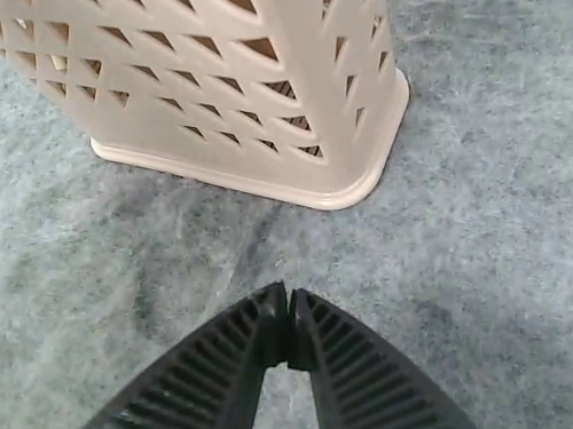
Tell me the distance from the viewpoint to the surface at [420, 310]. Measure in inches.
6.7 in
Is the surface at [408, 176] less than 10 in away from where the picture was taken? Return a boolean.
True
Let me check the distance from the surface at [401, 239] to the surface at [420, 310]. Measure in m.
0.027 m
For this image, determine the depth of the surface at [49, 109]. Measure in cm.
27.9 cm
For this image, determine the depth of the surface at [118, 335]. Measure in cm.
20.1 cm
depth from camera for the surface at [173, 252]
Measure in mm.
211 mm
